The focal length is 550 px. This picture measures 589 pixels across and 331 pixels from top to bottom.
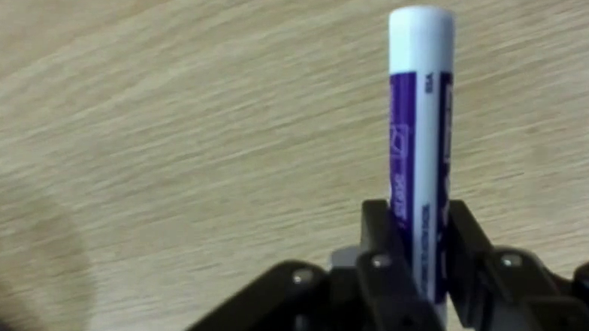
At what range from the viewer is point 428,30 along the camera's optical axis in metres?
0.143

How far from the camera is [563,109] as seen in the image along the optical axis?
0.208 meters

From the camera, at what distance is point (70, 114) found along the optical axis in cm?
25.0

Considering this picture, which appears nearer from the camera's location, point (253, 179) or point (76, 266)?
point (253, 179)

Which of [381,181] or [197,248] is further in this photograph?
[197,248]

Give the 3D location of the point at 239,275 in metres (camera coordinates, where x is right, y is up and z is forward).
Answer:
(-0.024, -0.048, 0.243)

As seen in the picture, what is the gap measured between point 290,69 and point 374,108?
0.038m

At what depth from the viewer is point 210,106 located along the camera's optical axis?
0.774 feet

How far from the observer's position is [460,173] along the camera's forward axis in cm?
21.8

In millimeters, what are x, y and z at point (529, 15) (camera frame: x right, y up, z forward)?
(88, 57, 206)

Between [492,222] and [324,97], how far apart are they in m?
0.084

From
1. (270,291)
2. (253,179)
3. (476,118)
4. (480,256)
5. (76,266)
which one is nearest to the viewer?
(270,291)

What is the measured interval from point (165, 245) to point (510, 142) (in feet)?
0.502

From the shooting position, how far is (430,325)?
95mm

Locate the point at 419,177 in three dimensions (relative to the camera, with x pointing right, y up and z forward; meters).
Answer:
(0.034, -0.003, 0.148)

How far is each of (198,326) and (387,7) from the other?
155mm

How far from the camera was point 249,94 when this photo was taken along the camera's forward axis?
232 mm

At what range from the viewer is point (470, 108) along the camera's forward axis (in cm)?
21.5

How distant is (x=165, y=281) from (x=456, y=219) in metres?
0.147

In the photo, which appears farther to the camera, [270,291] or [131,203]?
[131,203]

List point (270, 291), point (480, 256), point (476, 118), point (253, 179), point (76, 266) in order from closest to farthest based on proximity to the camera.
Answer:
point (270, 291)
point (480, 256)
point (476, 118)
point (253, 179)
point (76, 266)

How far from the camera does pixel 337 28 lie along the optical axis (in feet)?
0.725

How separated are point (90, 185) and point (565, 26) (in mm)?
208
